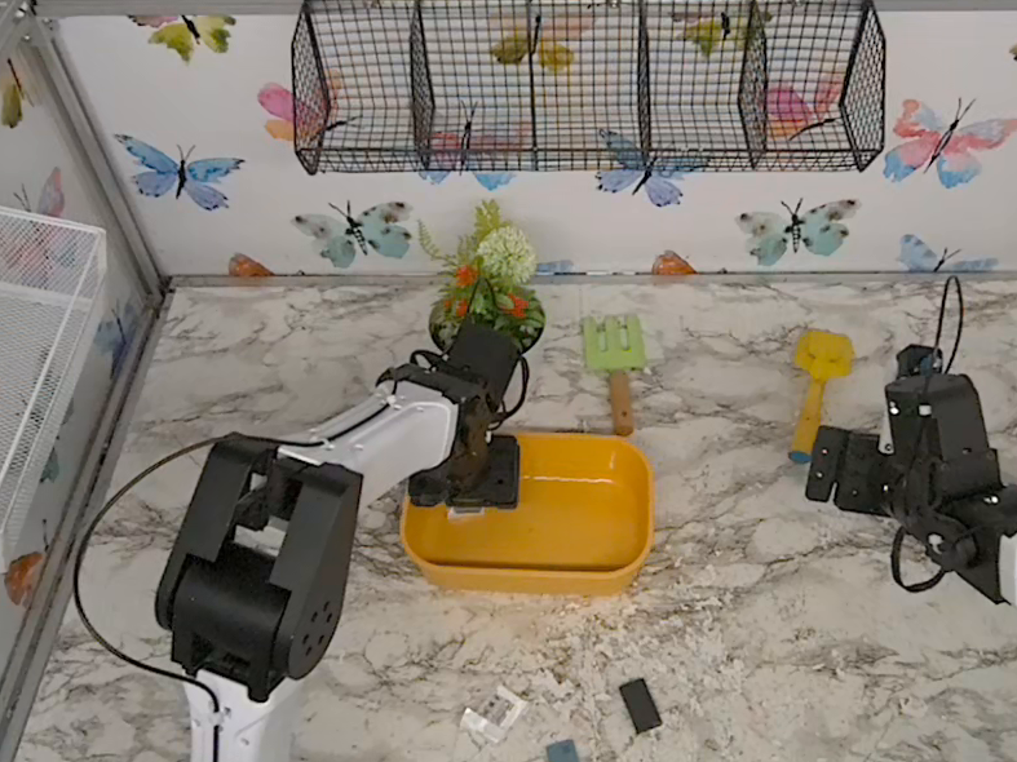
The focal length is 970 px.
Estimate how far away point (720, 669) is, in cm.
91.4
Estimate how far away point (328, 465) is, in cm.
58.3
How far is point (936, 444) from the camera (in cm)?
69.9
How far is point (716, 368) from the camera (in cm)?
115.3
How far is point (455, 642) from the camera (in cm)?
93.1
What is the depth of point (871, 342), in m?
1.177
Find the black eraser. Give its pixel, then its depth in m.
(635, 692), 0.897 m
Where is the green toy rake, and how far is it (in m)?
(614, 345), 1.171 m
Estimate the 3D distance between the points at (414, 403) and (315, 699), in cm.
35.3
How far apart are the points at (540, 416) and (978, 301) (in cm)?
57.3
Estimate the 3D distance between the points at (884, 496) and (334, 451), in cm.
44.2
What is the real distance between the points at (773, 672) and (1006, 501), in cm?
33.9
